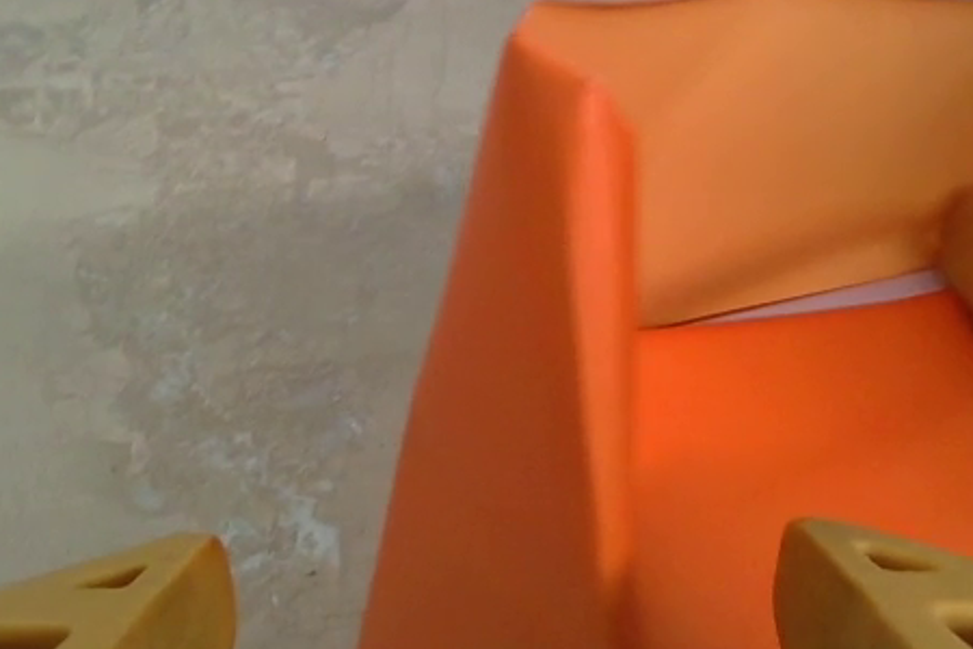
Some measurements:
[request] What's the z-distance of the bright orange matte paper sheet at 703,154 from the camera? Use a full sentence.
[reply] Seen from the camera, the bright orange matte paper sheet at 703,154 lies at a depth of 5.5 in.
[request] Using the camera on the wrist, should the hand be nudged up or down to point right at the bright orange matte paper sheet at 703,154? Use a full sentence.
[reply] To line up on the bright orange matte paper sheet at 703,154, the camera view shows the gripper should go up.
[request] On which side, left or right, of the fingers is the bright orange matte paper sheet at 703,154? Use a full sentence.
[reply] To line up with the bright orange matte paper sheet at 703,154, the gripper must shift right.
